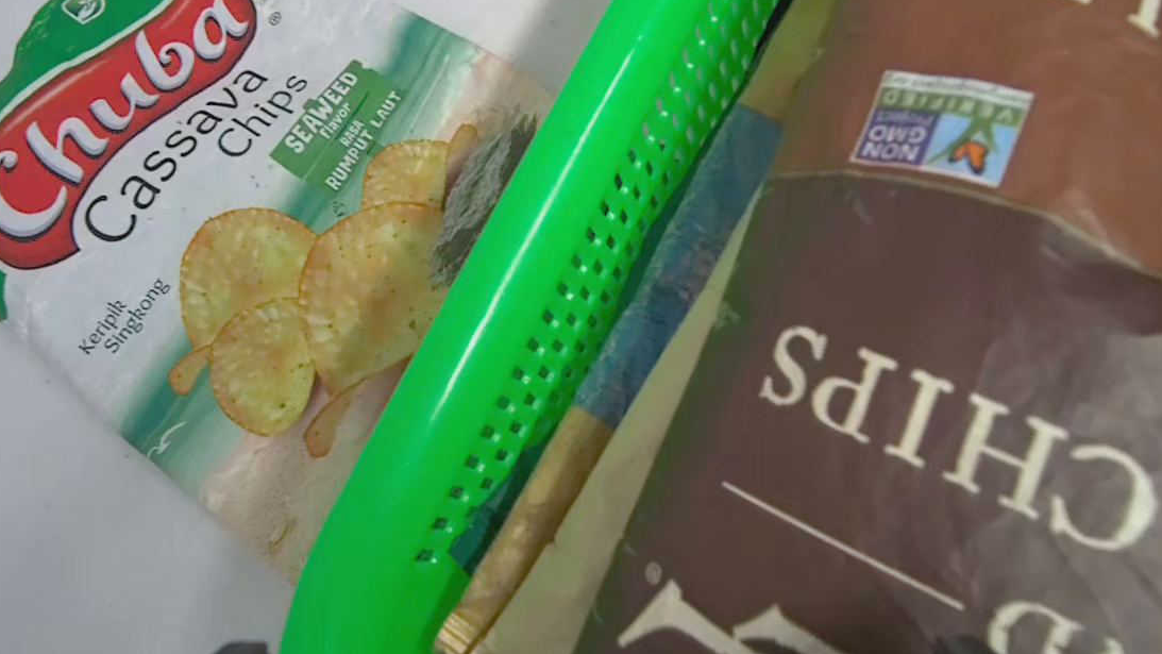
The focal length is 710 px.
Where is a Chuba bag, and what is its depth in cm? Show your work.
Location: (189, 187)
Edges: (80, 392), (391, 5)
Span in the image = sqrt((391 - 80)^2 + (392 - 5)^2) = 496 px
Real span: about 19.0 cm
Depth = focal length * real span / span in the image = 710 * 19.0 / 496 = 27.2 cm
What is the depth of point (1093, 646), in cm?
10.7
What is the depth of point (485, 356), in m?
0.165
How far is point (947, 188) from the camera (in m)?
0.130
